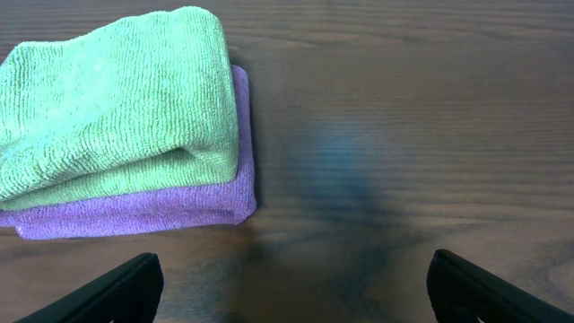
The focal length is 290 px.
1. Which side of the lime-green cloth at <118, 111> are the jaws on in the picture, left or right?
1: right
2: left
1: right
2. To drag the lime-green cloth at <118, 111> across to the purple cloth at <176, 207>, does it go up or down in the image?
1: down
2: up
1: down
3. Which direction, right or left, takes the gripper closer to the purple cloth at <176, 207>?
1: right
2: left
2: left
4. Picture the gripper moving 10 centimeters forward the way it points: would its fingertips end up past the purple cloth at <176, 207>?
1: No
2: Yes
2: Yes
